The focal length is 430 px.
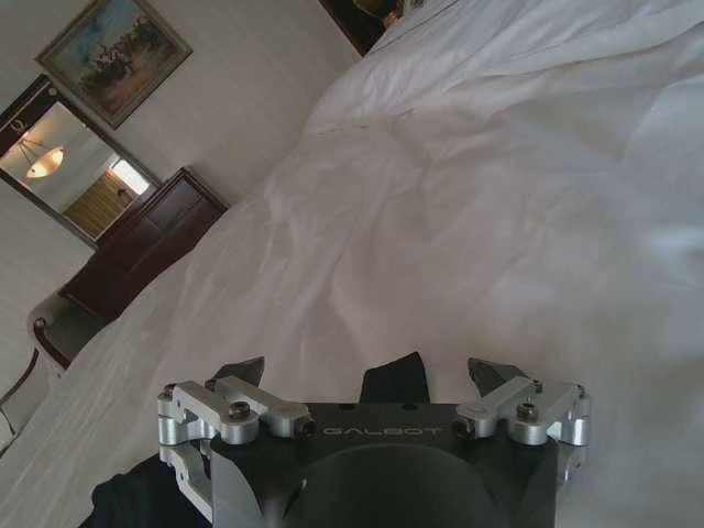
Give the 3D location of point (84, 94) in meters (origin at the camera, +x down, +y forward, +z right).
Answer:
(-1.193, 2.939, -1.810)

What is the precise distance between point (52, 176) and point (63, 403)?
8.453 ft

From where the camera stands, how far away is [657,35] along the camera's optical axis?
0.30 m

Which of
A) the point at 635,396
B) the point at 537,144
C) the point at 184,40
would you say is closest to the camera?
the point at 635,396

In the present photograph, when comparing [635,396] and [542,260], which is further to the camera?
[542,260]

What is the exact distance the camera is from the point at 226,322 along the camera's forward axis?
543mm

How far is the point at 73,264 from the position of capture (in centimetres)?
317.9

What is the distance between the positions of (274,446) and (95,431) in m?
0.61

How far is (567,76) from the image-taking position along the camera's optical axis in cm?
38.8

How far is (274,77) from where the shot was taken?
127.45 inches

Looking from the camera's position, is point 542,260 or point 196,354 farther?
point 196,354

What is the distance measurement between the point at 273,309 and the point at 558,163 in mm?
323

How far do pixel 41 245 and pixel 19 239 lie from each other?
0.14 metres

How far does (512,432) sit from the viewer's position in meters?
0.12

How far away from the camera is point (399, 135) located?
0.63m

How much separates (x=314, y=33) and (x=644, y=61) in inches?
132.54

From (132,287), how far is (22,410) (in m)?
1.41

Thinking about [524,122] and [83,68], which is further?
[83,68]

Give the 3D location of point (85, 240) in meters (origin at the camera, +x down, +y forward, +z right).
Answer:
(-0.196, 3.108, -1.902)

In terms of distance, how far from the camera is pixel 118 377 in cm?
75.6

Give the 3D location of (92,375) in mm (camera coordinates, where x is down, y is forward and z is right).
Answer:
(250, 986, -586)

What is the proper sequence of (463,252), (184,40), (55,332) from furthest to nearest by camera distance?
(184,40) > (55,332) > (463,252)

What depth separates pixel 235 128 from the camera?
3255mm
